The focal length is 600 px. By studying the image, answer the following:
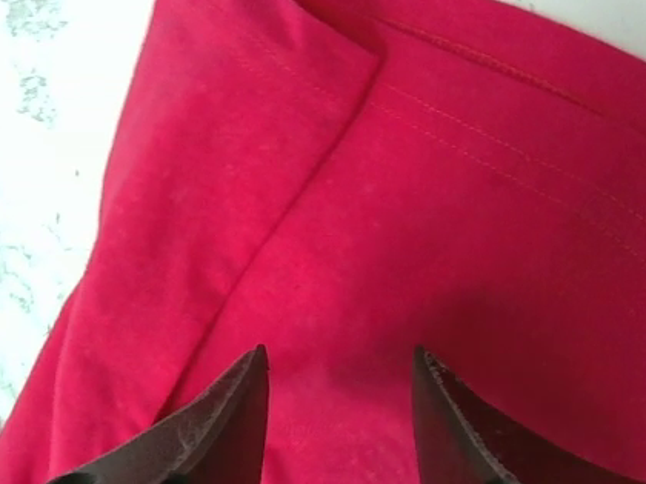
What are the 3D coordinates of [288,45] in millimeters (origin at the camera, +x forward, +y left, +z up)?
(170, 9, 54)

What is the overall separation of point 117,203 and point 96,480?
5.53 inches

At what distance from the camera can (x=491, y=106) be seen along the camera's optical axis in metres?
0.150

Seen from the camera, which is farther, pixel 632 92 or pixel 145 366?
pixel 145 366

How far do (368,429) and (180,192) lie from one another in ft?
0.311

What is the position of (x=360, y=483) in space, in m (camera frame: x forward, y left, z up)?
(0.169, -0.011, -0.070)

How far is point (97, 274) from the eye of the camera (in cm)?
21.0

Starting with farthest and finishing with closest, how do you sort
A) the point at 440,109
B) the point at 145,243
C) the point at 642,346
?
1. the point at 145,243
2. the point at 440,109
3. the point at 642,346

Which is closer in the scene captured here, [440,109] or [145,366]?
[440,109]

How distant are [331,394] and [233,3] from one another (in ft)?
0.382

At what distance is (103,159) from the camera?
0.274 metres

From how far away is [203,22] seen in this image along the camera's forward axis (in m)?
0.184

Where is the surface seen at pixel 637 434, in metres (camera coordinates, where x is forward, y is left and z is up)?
(0.122, -0.067, -0.041)

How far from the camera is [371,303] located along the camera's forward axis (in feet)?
0.560

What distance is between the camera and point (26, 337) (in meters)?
0.314

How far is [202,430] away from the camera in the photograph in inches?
3.69

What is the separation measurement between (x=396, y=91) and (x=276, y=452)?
0.117 metres

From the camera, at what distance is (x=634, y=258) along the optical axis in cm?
12.6

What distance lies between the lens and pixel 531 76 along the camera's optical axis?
145 mm

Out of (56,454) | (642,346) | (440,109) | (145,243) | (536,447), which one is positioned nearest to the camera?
(536,447)

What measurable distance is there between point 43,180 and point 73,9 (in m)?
0.083

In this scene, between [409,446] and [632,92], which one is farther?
[409,446]

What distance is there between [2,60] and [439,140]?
292 mm
